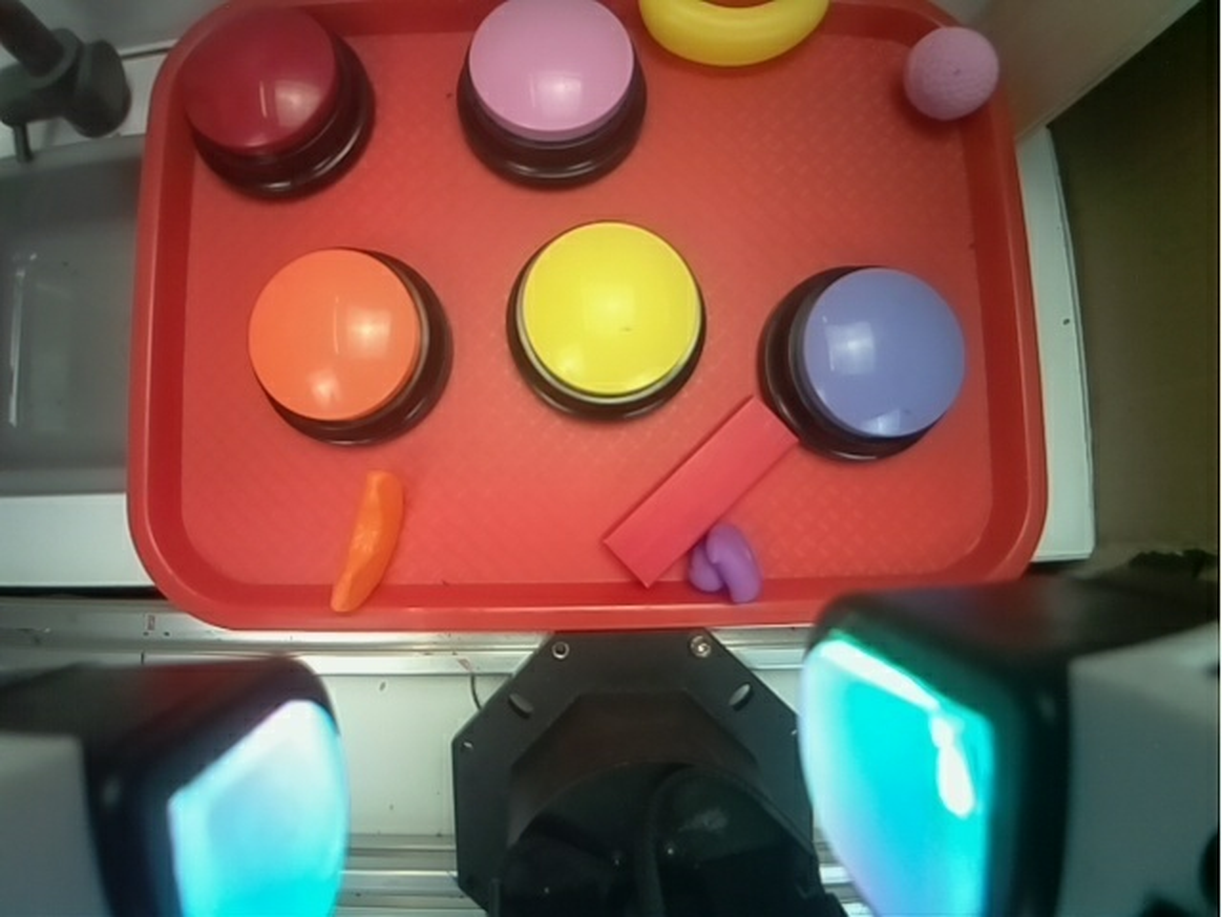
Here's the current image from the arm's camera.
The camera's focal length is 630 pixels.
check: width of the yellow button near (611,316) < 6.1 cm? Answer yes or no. no
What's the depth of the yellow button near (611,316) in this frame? The camera is 251 mm from the yellow button near (611,316).
